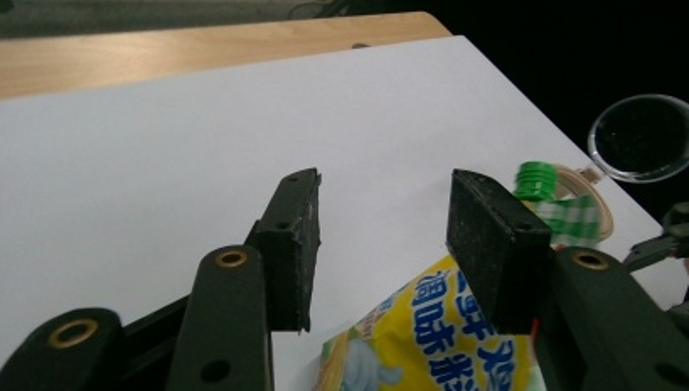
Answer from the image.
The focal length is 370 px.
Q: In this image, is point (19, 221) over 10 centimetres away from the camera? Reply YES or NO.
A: YES.
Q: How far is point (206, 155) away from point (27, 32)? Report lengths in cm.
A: 128.6 centimetres.
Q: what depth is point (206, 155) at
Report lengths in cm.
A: 31.1 centimetres.
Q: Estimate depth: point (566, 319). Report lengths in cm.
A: 6.4 centimetres.
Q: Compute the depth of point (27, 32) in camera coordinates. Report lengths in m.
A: 1.138 metres.
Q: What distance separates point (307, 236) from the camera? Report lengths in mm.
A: 90 millimetres.
